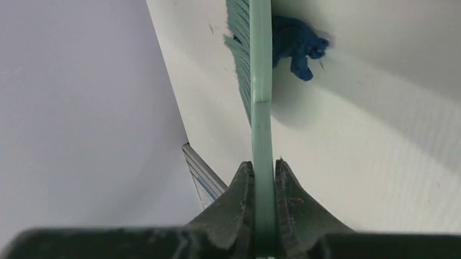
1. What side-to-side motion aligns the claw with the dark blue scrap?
Probably 0.7 in right.
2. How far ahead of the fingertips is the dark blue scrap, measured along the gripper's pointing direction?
About 2.9 in along the axis.
